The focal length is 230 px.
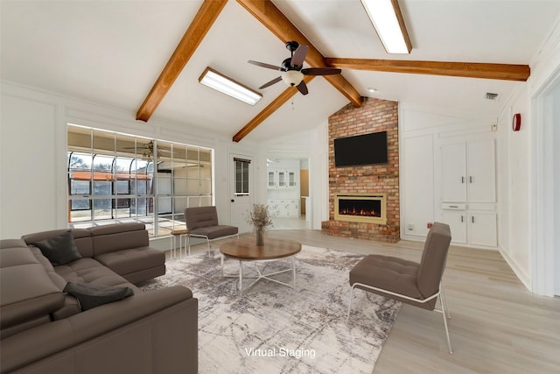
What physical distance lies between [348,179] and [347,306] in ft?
13.5

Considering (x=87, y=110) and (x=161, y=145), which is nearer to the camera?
(x=87, y=110)

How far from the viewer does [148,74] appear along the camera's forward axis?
136 inches

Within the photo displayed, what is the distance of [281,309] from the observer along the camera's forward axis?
233 cm

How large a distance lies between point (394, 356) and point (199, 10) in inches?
156

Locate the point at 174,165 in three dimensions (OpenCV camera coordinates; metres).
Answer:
(-2.29, -0.47, 4.99)

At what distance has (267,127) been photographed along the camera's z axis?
239 inches

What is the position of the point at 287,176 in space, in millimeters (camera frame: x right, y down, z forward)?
(310, -438, 9594)

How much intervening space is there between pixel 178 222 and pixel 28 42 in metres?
3.49

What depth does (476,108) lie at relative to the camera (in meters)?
4.20

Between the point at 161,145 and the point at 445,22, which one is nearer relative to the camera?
the point at 445,22

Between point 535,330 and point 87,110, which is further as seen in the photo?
point 87,110

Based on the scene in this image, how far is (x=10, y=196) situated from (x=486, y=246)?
7603mm

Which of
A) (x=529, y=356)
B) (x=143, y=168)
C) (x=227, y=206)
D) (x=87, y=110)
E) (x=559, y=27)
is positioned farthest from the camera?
(x=227, y=206)

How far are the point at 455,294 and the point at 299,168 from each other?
23.9 feet

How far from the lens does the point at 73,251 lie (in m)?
2.49

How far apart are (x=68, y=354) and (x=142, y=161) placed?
427 centimetres

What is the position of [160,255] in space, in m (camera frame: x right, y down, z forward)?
(-1.52, 0.87, 2.93)

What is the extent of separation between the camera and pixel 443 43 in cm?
274

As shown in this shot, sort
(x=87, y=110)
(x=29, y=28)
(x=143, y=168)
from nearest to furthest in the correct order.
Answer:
(x=29, y=28) < (x=87, y=110) < (x=143, y=168)

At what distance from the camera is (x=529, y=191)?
270 centimetres

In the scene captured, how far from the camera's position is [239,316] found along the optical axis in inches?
86.7

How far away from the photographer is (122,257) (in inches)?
107
